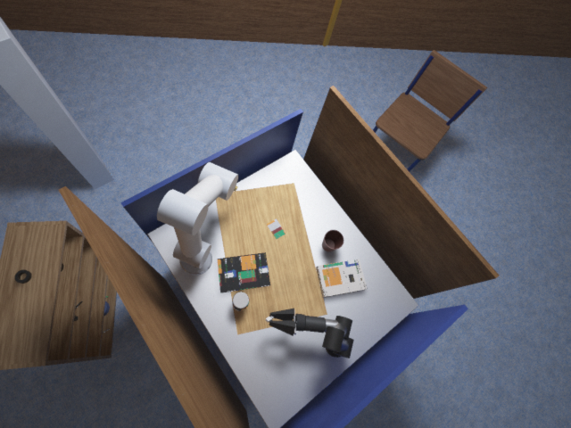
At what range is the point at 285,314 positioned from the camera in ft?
4.174

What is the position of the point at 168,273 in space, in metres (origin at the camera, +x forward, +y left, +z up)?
(2.282, 0.793, -0.401)

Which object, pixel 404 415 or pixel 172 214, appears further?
pixel 404 415

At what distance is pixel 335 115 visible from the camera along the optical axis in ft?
4.893

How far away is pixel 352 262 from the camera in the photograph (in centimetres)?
153.1

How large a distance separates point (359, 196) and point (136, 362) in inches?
65.89

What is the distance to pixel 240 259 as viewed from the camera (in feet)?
4.859

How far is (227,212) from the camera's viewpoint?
1564 millimetres

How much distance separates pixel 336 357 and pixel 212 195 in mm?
830

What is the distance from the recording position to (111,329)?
2098mm

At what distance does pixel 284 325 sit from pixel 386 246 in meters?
0.754

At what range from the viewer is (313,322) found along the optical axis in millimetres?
1248

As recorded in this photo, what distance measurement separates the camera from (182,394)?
790 mm

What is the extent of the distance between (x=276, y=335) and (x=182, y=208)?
732mm

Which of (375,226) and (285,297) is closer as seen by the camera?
(285,297)

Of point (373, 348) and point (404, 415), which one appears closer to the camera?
point (373, 348)

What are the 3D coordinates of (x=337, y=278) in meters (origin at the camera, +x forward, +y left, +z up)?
(1.494, -0.231, -0.286)
